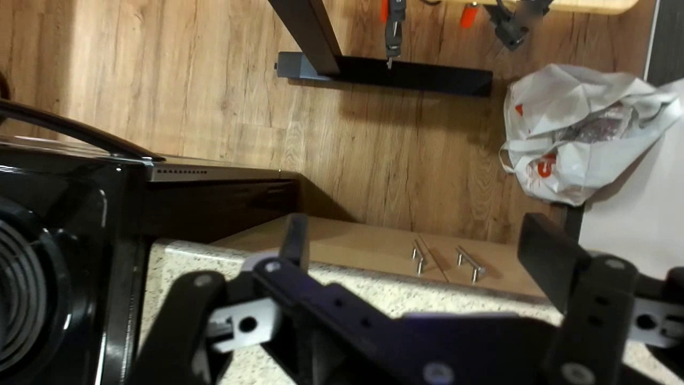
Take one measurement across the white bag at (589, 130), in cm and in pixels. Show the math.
Physical size ≈ 34.0 cm
Edge pixels: (579, 205), (598, 72)
Apparent size = √((598 − 579)² + (205 − 72)²) = 134 px
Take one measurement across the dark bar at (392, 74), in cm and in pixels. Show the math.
Physical size ≈ 70.3 cm
Edge pixels: (277, 63), (491, 84)
Apparent size = √((491 − 277)² + (84 − 63)²) = 215 px
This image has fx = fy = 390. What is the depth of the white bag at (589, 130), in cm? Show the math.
Distance = focal length × physical size / apparent size = 390 × 34.0 / 134 = 99.0 cm
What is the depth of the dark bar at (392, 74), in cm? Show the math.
Distance = focal length × physical size / apparent size = 390 × 70.3 / 215 = 127.5 cm
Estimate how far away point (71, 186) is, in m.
0.441
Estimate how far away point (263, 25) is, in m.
1.346
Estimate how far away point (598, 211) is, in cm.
112.1
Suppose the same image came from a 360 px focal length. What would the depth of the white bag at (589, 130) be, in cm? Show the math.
Distance = focal length × physical size / apparent size = 360 × 34.0 / 134 = 91.3 cm
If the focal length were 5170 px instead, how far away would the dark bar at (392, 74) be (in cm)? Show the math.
Distance = focal length × physical size / apparent size = 5170 × 70.3 / 215 = 1690.5 cm
